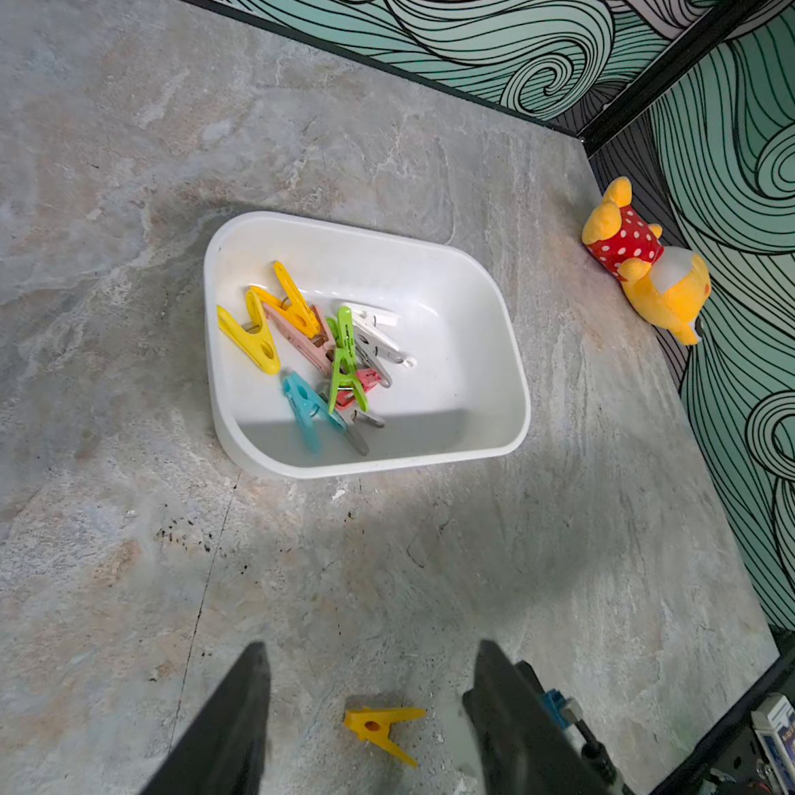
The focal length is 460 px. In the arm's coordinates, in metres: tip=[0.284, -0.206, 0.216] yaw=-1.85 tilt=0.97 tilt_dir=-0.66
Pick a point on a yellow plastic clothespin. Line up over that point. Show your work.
Yellow plastic clothespin: pixel (370, 722)
Going straight down, the gripper lands at: (200, 625)
Offset right in the picture ≈ 0.112 m
Offset up in the picture ≈ -0.055 m
Picture right, in the arm's axes = (cos(yaw), sin(yaw)) = (cos(-1.85), sin(-1.85)) = (-0.276, -0.961)
Picture up, in the arm's axes = (-sin(yaw), cos(yaw)) = (0.961, -0.276)
Move = offset right × picture right + offset up × picture up = 0.112 × (-0.276, -0.961) + (-0.055) × (0.961, -0.276) = (-0.084, -0.092) m
Target = tip + move = (0.284, -0.206) + (-0.084, -0.092) = (0.200, -0.298) m
Distance to move = √((-0.084)² + (-0.092)²) = 0.125 m
Lined up to begin with (within 0.02 m)? 0.125 ≥ 0.02, so no
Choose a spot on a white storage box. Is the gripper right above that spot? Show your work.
White storage box: pixel (456, 405)
Going straight down, the gripper lands at: (200, 625)
Offset right in the picture ≈ 0.199 m
Offset up in the picture ≈ 0.165 m
Picture right, in the arm's axes = (cos(yaw), sin(yaw)) = (cos(-1.85), sin(-1.85)) = (-0.276, -0.961)
Picture up, in the arm's axes = (-sin(yaw), cos(yaw)) = (0.961, -0.276)
Move = offset right × picture right + offset up × picture up = 0.199 × (-0.276, -0.961) + 0.165 × (0.961, -0.276) = (0.104, -0.237) m
Target = tip + move = (0.284, -0.206) + (0.104, -0.237) = (0.388, -0.443) m
Distance to move = √(0.104² + (-0.237)²) = 0.259 m
Lined up (within 0.02 m)? 0.259 ≥ 0.02, so no
